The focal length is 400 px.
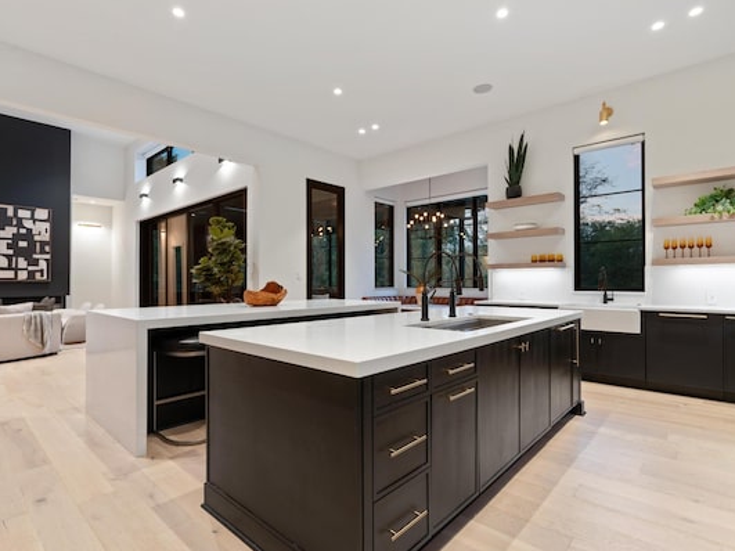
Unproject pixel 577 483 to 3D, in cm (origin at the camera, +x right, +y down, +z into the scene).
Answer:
(117, 116, 224)

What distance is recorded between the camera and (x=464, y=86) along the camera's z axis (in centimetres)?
464

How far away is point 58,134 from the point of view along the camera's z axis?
7.81 meters

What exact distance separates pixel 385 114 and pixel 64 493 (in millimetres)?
5096

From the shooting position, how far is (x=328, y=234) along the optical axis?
7008 millimetres

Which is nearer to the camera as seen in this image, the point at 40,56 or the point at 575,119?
the point at 40,56

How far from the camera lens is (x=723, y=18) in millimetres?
3554

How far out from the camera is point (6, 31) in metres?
3.44

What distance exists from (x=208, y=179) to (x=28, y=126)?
401cm

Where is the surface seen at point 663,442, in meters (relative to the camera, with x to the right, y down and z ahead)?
(2.07, 1.17, 2.84)

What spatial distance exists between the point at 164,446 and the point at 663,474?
3174 millimetres

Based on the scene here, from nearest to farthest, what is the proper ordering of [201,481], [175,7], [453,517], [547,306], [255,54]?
[453,517] → [201,481] → [175,7] → [255,54] → [547,306]

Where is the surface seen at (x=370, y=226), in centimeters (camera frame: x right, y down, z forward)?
(4, -93, 755)

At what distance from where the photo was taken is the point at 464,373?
1.81 metres

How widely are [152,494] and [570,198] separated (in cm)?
523

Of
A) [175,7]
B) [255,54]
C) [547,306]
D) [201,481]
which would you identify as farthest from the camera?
[547,306]

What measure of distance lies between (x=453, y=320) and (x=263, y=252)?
3.77 metres

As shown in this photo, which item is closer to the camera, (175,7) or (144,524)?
(144,524)

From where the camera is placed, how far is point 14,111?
714 cm

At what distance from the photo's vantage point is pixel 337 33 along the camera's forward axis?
3.65m

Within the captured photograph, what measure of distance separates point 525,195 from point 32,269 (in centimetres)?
889

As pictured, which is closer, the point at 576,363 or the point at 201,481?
the point at 201,481

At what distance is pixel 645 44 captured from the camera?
12.8ft
